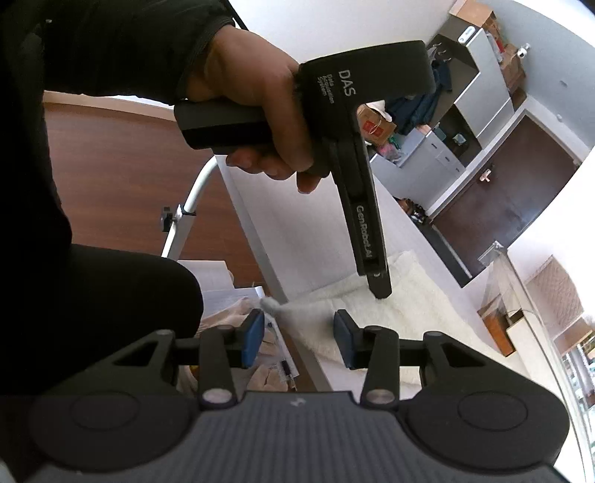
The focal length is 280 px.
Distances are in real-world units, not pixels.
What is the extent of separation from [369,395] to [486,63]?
287.9cm

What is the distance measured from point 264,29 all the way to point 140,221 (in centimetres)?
135.1

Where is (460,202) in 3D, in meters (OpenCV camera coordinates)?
(2.134, -0.643, 3.105)

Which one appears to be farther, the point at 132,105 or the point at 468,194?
the point at 468,194

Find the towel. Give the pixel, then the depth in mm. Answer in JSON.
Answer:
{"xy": [409, 308], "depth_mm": 252}

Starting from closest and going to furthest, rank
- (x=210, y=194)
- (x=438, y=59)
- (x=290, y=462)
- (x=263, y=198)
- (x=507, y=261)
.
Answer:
(x=290, y=462) < (x=263, y=198) < (x=507, y=261) < (x=210, y=194) < (x=438, y=59)

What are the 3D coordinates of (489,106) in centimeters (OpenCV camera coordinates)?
(204.5, -153.6, 209.1)

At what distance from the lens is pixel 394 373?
65mm

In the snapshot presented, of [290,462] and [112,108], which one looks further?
[112,108]

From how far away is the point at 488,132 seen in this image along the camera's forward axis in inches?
95.94

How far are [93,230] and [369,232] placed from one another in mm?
1066

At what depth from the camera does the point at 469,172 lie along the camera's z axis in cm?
288.5

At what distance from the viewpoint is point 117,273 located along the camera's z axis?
0.274m

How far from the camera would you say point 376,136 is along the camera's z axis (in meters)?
2.021

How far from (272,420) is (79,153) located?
1.545 metres

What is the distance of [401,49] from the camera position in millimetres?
107

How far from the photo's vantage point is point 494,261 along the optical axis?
1.802ft

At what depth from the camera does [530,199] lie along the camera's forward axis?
7.764ft
